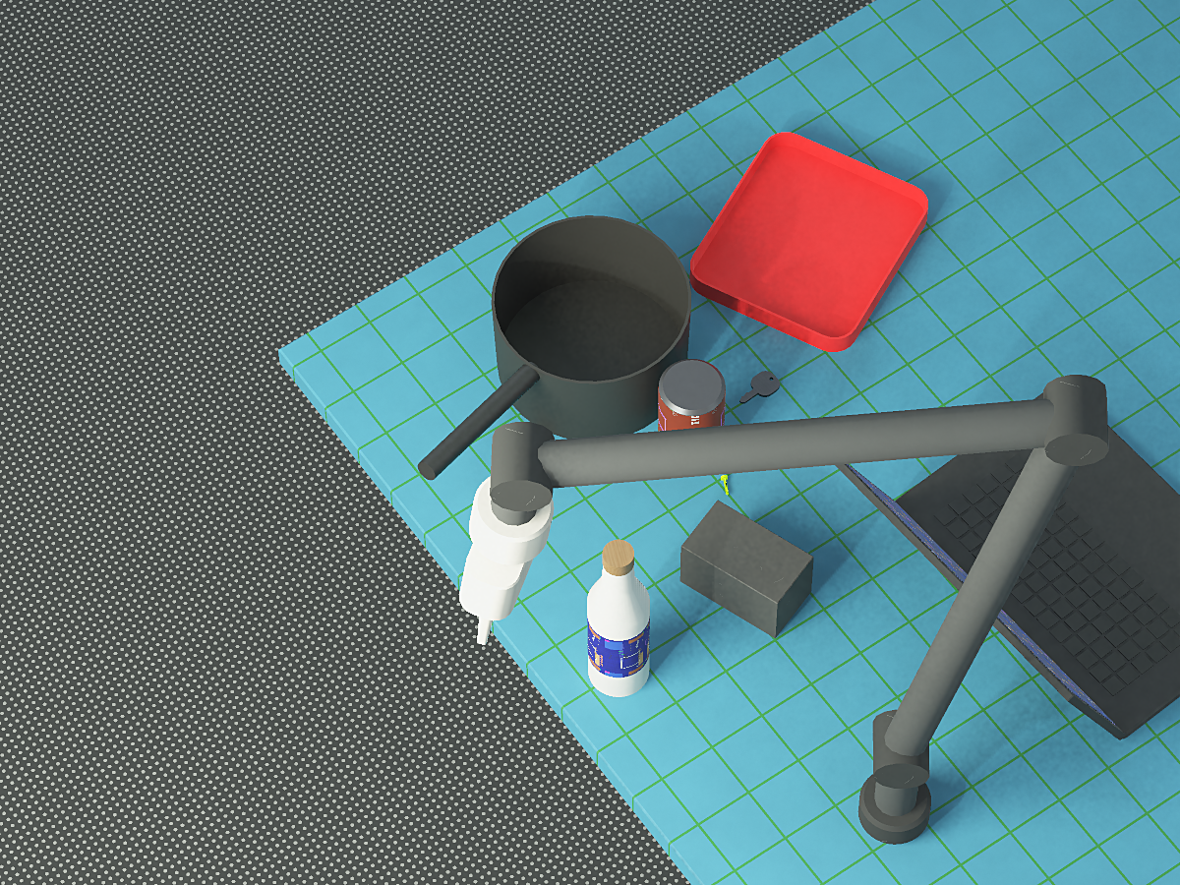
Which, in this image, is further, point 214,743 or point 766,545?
point 214,743

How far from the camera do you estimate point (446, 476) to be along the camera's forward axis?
15.109 feet

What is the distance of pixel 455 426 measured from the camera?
15.208 feet

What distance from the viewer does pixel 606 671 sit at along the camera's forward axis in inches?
174.59

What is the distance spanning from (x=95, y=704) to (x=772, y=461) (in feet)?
5.773

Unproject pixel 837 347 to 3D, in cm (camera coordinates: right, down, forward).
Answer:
(25.2, -9.7, 467.0)

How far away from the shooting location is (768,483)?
15.088 ft

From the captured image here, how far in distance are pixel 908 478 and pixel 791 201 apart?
1.151 ft

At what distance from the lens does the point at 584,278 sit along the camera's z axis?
4.717 m

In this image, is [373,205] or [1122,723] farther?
[373,205]

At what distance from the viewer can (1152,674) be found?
4.471 meters

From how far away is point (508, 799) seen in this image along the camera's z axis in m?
5.302

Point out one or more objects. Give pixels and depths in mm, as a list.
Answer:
- pot (581, 332): 4687 mm
- bottle (619, 624): 4354 mm

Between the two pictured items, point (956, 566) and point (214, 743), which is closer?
point (956, 566)

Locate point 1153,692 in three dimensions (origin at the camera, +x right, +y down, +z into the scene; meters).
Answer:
(0.548, 0.243, 4.461)

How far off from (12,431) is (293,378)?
0.957m

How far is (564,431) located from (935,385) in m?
0.381

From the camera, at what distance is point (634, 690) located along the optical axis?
176.13 inches
